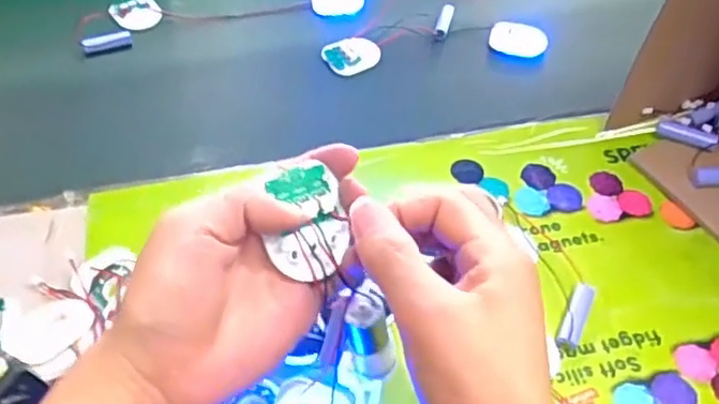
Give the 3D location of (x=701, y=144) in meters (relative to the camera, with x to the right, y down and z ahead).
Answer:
(0.297, -0.050, 0.578)

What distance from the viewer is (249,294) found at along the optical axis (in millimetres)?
303

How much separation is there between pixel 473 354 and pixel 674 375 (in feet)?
0.912

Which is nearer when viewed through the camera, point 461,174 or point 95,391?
point 95,391

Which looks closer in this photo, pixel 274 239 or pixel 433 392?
pixel 433 392

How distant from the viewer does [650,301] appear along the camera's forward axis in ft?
1.628

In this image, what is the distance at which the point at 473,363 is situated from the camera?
0.810ft

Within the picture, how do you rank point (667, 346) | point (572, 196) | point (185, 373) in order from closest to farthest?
point (185, 373)
point (667, 346)
point (572, 196)

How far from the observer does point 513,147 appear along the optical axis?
588 millimetres

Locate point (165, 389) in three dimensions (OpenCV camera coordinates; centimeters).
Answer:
(-8.5, 8.2, 27.8)

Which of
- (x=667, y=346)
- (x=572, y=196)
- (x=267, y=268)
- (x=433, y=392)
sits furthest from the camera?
(x=572, y=196)

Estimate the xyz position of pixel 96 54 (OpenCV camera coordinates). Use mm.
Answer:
(-285, -161, 694)

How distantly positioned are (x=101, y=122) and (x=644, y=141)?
58.4cm

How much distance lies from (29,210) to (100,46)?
236 millimetres

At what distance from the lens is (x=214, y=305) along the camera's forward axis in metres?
0.280

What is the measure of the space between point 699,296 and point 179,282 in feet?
1.329

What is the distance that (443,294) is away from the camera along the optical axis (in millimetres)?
254

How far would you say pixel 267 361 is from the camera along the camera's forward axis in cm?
30.1

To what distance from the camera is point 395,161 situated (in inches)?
22.58

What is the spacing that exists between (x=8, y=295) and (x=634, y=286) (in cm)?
47.6

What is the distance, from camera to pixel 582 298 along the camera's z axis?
0.480 metres

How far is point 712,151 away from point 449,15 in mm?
310

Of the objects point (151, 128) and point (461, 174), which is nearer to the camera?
point (461, 174)
